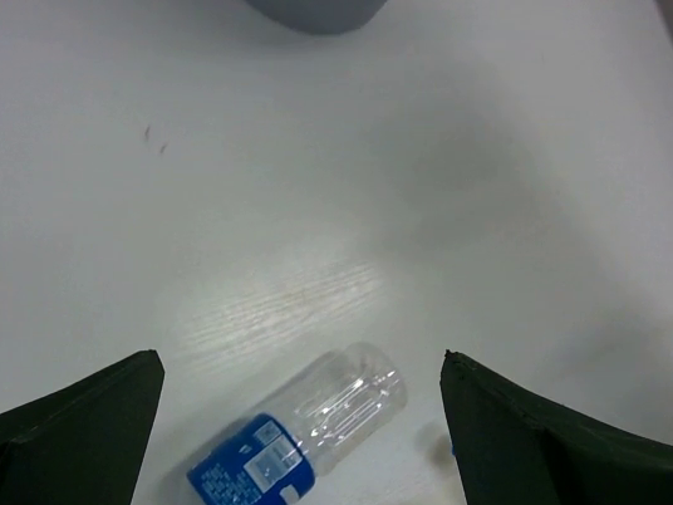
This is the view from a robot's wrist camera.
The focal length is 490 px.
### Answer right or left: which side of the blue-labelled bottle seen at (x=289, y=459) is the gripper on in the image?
Right.

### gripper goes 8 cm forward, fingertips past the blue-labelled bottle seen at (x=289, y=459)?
Yes.

